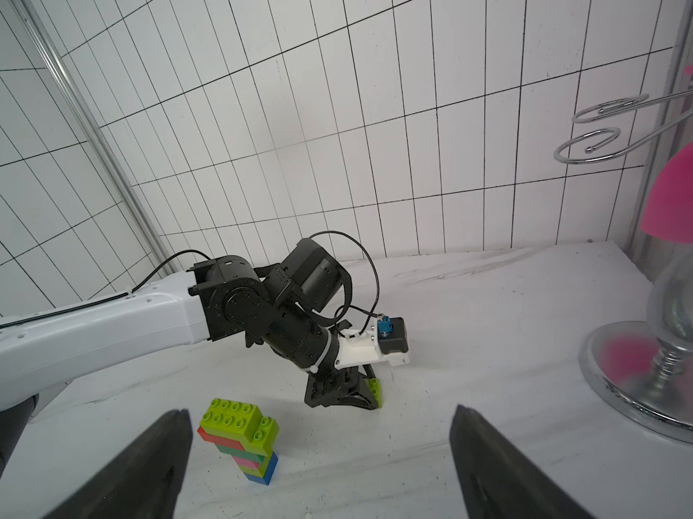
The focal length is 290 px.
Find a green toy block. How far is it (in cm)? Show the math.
Location: (236, 453)
Opposite edges: (217, 448), (264, 459)
Span in the image = √((264 − 217)² + (459 − 448)²) = 48 px
Actual span ≈ 5.9 cm
Distance = focal length × actual span / span in the image = 290 × 5.9 / 48 = 35.6 cm
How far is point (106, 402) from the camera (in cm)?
57.9
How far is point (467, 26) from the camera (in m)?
0.47
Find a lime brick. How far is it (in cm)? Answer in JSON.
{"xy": [231, 418], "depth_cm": 33.2}
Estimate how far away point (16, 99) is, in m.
0.66
